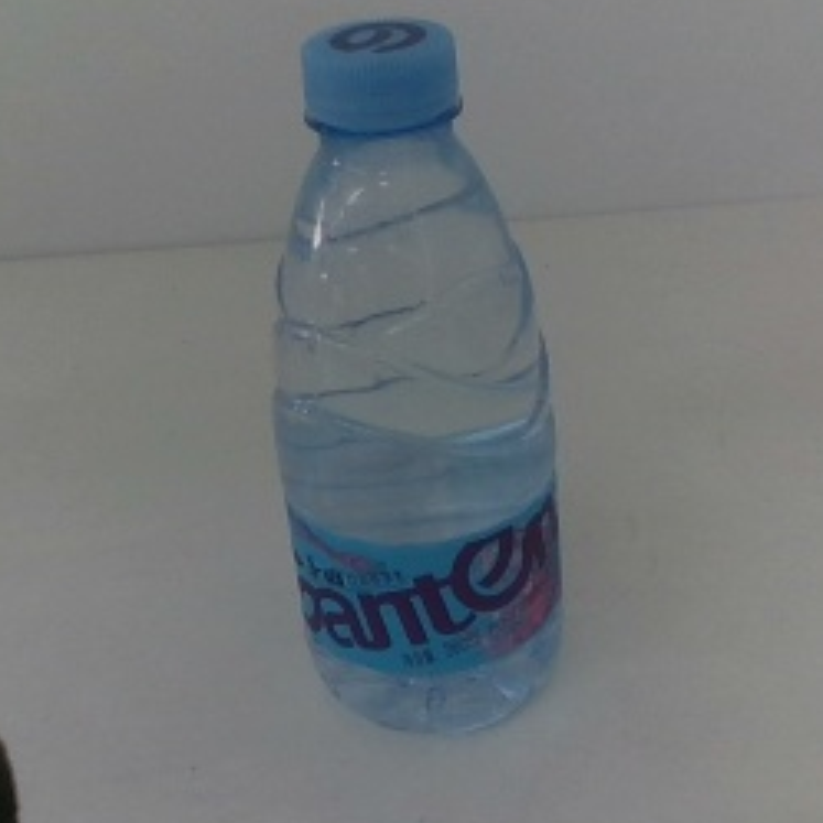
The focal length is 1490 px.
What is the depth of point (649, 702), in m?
0.371
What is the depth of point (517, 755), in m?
0.358
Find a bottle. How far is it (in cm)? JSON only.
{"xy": [411, 352], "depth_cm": 31.6}
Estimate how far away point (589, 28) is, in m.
0.602
